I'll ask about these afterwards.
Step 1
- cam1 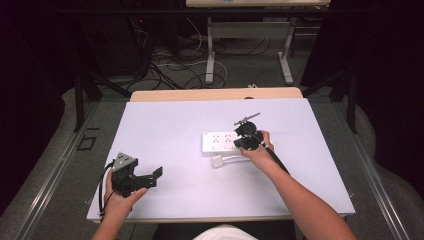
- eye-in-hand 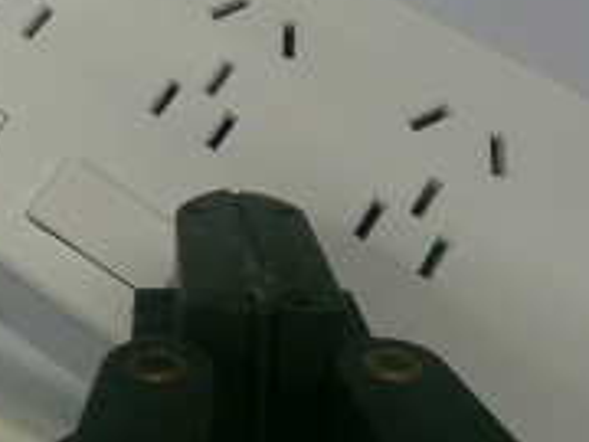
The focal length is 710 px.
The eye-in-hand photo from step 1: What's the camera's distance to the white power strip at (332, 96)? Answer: Somewhere near 13.6 cm.
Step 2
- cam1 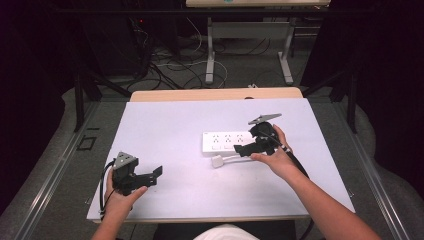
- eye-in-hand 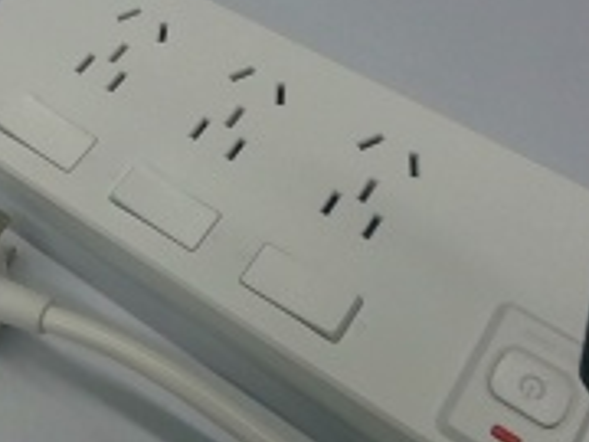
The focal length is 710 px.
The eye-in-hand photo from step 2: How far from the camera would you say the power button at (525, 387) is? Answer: Somewhere near 17.9 cm.
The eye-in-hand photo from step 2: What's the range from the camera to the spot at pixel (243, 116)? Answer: 21.0 cm, roughly.
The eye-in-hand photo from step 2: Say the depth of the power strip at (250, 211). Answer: Somewhere near 19.7 cm.
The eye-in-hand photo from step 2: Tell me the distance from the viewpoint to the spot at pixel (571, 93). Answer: Looks like 25.4 cm.
